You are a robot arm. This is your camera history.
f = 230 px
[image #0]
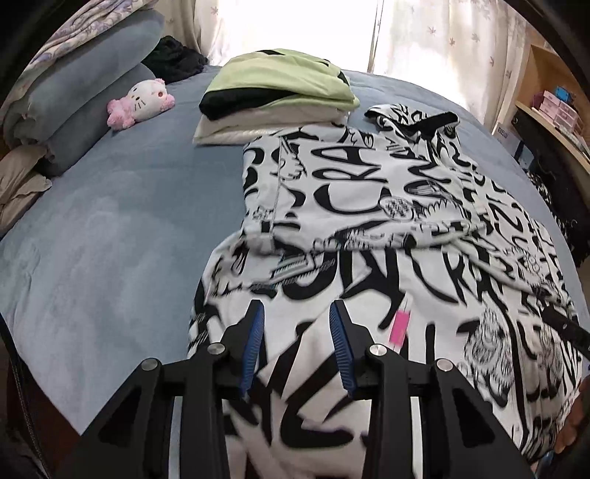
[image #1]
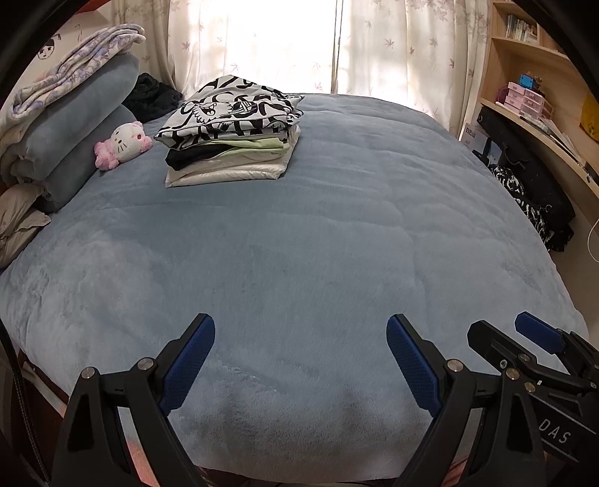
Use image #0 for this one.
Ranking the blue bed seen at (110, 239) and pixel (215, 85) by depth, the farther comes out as pixel (215, 85).
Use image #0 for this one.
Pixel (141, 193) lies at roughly 283 mm from the camera.
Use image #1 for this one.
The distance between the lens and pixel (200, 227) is 360 mm.
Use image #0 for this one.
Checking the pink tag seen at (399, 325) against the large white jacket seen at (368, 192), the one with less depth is the pink tag.
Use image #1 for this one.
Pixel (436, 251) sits 333 mm from the camera.
